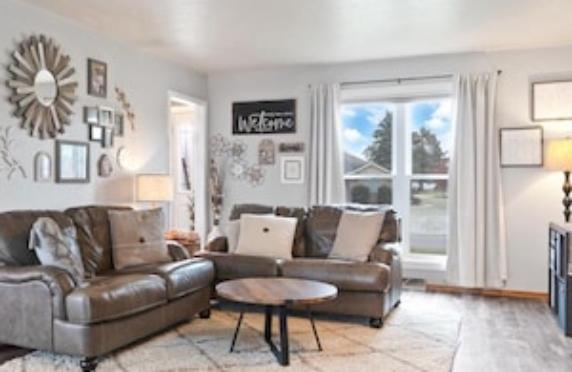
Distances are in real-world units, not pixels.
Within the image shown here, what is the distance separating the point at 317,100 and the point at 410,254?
6.86 ft

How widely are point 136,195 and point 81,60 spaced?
1.39 metres

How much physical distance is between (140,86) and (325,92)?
2188 millimetres

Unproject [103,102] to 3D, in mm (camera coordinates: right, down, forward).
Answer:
(-1711, -779, 5233)

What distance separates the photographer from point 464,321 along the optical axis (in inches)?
195

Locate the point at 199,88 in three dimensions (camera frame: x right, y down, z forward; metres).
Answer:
(-1.11, -1.21, 7.17)

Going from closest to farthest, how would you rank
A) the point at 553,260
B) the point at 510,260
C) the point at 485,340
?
the point at 485,340 → the point at 553,260 → the point at 510,260

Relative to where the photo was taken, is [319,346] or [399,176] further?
[399,176]

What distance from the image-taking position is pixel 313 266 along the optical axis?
4804mm

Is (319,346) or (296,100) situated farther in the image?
(296,100)

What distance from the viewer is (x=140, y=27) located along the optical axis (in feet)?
16.5

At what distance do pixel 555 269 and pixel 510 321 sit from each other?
60 centimetres

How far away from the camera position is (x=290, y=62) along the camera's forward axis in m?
6.69

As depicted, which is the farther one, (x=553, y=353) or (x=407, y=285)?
(x=407, y=285)

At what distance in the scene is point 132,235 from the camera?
4.62 metres

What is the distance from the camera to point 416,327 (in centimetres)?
470

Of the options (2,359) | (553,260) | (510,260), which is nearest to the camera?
(2,359)

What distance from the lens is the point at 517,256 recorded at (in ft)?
20.4

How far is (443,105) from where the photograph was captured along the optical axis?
6646 millimetres

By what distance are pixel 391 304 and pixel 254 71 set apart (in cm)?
350

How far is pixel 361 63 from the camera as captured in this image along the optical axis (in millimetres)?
6766

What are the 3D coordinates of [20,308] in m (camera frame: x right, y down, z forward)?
(-1.72, 0.78, 3.47)

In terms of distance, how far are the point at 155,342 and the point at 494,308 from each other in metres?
3.32
